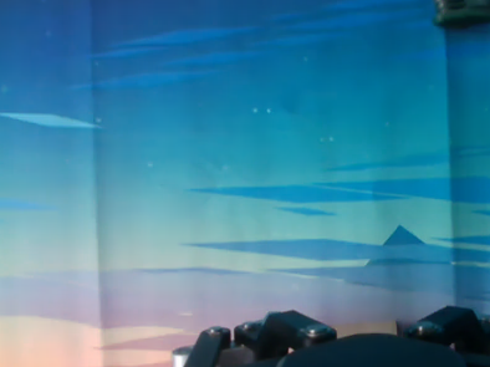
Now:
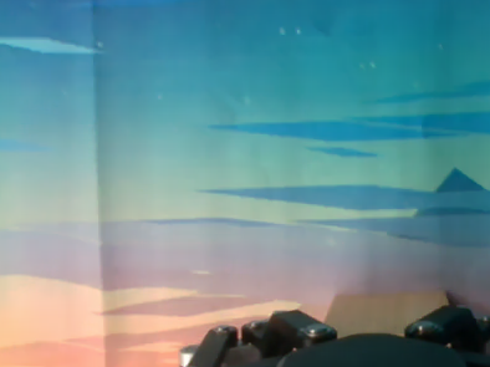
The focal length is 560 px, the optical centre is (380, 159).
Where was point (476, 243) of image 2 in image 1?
[417, 288]
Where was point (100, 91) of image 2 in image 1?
[97, 159]
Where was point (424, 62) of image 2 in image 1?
[374, 138]
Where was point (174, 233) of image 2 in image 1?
[161, 280]
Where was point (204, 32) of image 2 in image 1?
[188, 111]
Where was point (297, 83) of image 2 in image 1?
[267, 154]
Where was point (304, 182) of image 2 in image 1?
[272, 237]
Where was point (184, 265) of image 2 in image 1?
[170, 307]
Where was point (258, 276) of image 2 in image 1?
[233, 316]
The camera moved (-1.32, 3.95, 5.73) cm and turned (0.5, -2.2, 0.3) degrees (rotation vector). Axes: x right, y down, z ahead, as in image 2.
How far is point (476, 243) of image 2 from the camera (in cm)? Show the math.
In image 1: (417, 288)
Lens distortion: small
With the camera's turn undone = (417, 288) rotated by (-0.5, 2.2, -0.3) degrees = (439, 293)
Shift in y = 293 - 243 = 50 px
Pixels from centre = 293 - 159 = 134 px
Depth = (focal length * move down - pixels from centre * move ahead) / shift = (560 * 3.95 - 134 * 5.73) / 50 = (2212 - 767.82) / 50 = 1444.18 / 50 = 28.9 cm
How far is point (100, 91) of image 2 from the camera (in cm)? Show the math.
In image 1: (97, 159)
Lens distortion: small
With the camera's turn undone = (97, 159) rotated by (-0.5, 2.2, -0.3) degrees = (123, 165)
Shift in y = 165 - 91 = 74 px
Pixels from centre = 165 - 159 = 6 px
Depth = (focal length * move down - pixels from centre * move ahead) / shift = (560 * 3.95 - 6 * 5.73) / 74 = (2212 - 34.38) / 74 = 2177.62 / 74 = 29.4 cm
